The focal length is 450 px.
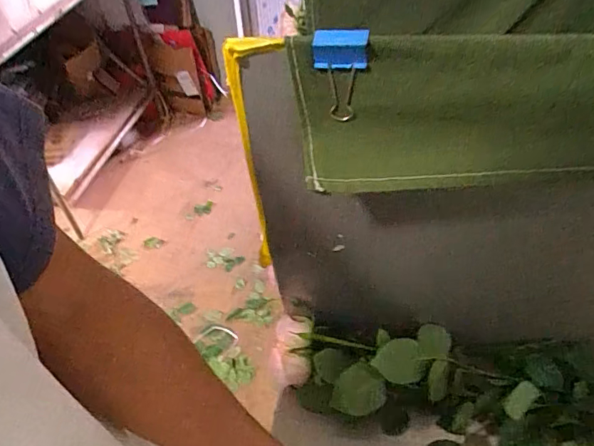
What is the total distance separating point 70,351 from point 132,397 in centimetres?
5.4

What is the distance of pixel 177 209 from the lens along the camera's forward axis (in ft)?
5.72

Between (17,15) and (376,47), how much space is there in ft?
4.03

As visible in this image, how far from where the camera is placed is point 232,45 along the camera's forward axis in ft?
0.87

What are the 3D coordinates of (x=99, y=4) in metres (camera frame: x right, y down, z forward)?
(-0.752, -0.831, 1.731)

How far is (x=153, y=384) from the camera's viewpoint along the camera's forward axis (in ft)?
1.04

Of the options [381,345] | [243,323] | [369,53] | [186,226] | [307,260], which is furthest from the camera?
[186,226]

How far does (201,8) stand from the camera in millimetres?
2352

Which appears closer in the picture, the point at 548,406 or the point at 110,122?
the point at 548,406

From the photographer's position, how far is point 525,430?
1.512ft

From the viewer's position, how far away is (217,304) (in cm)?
148.6

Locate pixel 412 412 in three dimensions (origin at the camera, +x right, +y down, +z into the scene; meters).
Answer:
(0.125, 0.204, 0.490)

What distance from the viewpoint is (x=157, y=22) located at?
1.64 m

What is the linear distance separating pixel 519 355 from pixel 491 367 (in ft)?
0.10

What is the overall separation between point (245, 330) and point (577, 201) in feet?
3.92

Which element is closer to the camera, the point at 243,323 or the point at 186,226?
the point at 243,323

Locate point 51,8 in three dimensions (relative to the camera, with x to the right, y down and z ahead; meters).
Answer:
(-0.652, -0.569, 1.209)

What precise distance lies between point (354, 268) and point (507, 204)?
15.4 centimetres

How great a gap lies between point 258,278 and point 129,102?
0.85 metres

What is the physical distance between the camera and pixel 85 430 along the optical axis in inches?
10.47

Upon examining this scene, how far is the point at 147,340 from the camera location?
0.33 m

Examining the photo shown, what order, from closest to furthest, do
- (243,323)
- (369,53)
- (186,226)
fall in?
(369,53)
(243,323)
(186,226)

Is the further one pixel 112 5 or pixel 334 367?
pixel 112 5
